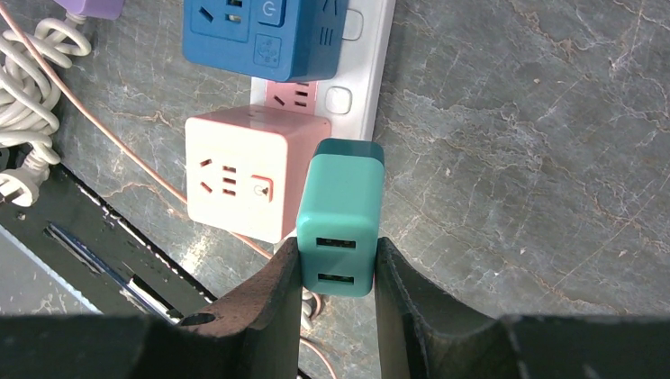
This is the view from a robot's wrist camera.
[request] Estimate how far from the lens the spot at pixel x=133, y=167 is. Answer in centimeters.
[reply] 33.9 cm
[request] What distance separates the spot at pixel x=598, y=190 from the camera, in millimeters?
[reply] 231 mm
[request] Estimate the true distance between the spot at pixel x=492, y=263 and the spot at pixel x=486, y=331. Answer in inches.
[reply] 9.9 in
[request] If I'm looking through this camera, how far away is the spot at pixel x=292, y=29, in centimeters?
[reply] 16.8 cm
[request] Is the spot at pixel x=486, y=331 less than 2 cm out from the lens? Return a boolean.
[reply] false
